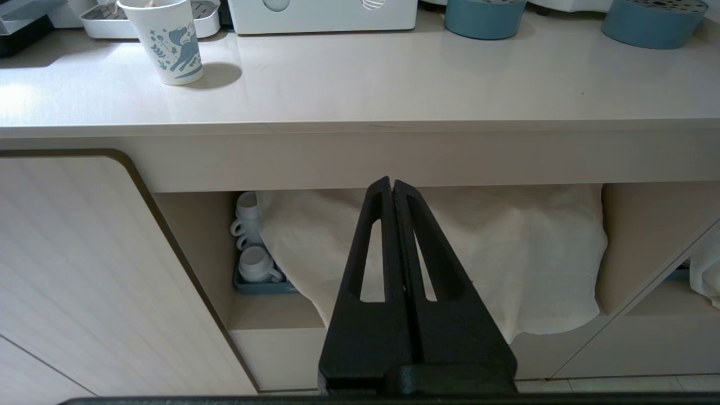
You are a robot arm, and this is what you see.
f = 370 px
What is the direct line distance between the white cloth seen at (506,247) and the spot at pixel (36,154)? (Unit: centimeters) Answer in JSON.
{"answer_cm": 72}
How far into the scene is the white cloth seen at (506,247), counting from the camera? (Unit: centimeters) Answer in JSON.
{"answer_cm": 71}
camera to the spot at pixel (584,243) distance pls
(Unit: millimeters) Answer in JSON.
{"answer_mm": 740}
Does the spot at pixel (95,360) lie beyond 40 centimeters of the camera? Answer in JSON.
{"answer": true}
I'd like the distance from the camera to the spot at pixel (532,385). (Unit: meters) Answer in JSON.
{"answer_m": 1.03}
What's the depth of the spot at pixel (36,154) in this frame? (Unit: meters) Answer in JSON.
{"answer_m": 0.40}
